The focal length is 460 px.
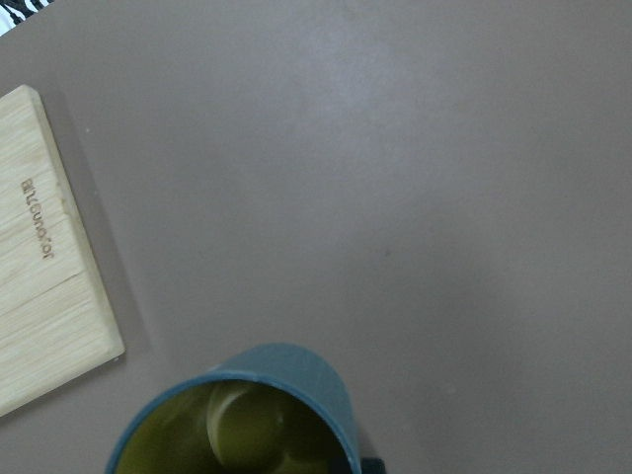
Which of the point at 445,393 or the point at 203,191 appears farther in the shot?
the point at 203,191

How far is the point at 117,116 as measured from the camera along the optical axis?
36.7cm

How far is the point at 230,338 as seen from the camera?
0.314 meters

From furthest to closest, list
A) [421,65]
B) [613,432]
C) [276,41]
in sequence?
[276,41] → [421,65] → [613,432]

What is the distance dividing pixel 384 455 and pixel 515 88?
0.827 ft

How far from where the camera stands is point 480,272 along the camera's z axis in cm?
28.9

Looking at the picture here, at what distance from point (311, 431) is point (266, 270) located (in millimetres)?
111

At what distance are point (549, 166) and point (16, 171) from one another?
39.0 centimetres

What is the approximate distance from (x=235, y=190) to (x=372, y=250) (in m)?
0.110

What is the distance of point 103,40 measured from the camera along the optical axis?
1.261 ft

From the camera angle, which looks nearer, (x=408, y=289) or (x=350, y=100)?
(x=408, y=289)

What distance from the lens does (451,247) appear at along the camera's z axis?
29.5 centimetres

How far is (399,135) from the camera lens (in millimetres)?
316

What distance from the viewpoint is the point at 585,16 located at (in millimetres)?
304

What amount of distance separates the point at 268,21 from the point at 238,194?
0.140m

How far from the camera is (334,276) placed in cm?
30.8

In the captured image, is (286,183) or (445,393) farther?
(286,183)

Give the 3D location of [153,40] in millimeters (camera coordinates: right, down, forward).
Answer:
(-134, -160, 375)

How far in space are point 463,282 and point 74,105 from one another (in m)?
0.337

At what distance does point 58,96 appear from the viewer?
0.383 meters

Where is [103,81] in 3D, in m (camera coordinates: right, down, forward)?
(-0.177, -0.127, 0.376)

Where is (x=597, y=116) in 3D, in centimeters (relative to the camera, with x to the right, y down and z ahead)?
(17.9, -7.6, 29.1)

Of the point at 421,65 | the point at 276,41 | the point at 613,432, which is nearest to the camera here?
the point at 613,432
